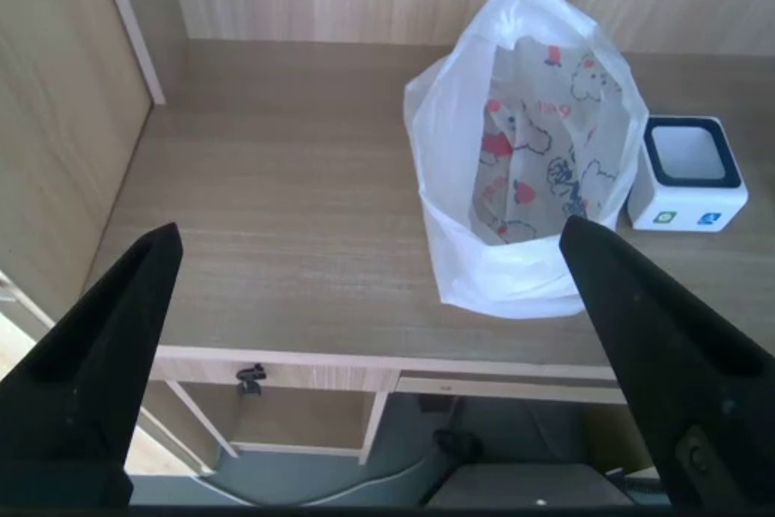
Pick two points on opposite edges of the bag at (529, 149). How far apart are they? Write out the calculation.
Real span ≈ 20.2 cm
Endpoints: (416, 171), (643, 128)
Span in the image = √((643 - 416)² + (171 - 128)²) = 231 px
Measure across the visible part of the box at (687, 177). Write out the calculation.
Real span ≈ 11.6 cm
Endpoints: (686, 229), (690, 117)
Span in the image = √((690 - 686)² + (229 - 117)²) = 112 px
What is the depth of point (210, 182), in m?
0.54
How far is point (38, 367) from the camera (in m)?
0.08
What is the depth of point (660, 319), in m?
0.09
